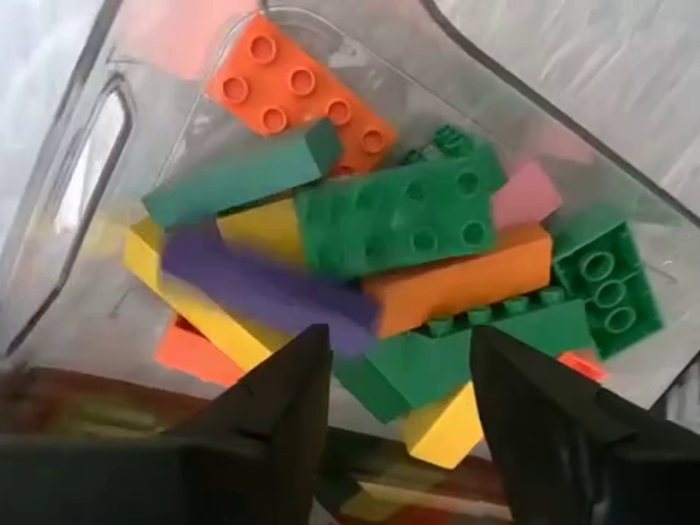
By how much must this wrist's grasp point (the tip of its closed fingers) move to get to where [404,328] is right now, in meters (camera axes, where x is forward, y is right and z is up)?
(0.075, 0.013, -0.006)

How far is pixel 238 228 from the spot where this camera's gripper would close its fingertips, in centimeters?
8.3

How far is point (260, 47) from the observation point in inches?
6.23

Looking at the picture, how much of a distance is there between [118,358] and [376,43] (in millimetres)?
190

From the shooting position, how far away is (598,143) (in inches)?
8.53

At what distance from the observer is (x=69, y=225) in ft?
0.656

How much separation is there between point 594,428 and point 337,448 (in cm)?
22.3

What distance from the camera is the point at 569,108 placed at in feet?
0.680

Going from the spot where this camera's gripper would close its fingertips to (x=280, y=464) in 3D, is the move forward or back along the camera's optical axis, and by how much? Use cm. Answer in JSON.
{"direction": "back", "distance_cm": 4.7}

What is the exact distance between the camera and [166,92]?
0.182 m

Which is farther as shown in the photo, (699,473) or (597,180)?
(597,180)

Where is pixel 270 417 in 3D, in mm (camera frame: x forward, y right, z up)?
(63, -11, -21)

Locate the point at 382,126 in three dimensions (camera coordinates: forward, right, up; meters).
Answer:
(0.174, 0.012, 0.050)

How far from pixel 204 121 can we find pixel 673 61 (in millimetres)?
200

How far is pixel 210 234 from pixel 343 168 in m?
0.054

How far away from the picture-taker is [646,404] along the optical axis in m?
0.302

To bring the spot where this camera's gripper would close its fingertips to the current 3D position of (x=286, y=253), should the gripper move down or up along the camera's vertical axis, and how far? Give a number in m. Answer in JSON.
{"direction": "up", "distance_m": 0.024}

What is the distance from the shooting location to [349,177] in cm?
17.1

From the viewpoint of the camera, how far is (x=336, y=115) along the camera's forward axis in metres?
0.168

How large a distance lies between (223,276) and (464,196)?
0.087m

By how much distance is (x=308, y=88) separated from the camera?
0.162m

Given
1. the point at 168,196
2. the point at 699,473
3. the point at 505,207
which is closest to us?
the point at 699,473

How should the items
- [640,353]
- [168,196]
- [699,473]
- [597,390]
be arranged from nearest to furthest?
[699,473]
[597,390]
[168,196]
[640,353]

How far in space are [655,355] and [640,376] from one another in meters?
0.017

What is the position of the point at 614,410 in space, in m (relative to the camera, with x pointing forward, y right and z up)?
(0.066, 0.037, -0.021)

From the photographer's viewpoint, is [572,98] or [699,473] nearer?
[699,473]

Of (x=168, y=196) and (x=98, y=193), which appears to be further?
(x=98, y=193)
